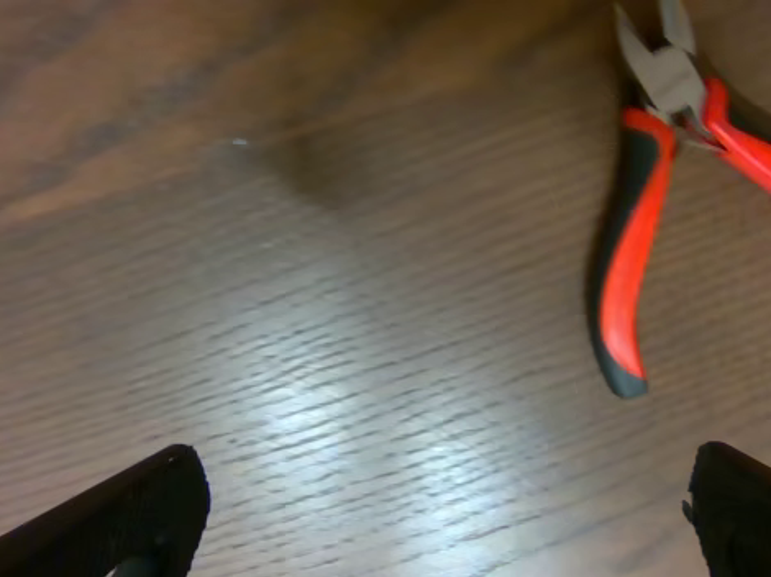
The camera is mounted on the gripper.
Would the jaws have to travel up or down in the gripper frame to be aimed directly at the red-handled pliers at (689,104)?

up

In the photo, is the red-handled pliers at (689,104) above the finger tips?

yes

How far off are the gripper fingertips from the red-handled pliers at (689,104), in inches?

approx. 4.3 inches

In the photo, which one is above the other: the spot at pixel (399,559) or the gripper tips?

the gripper tips

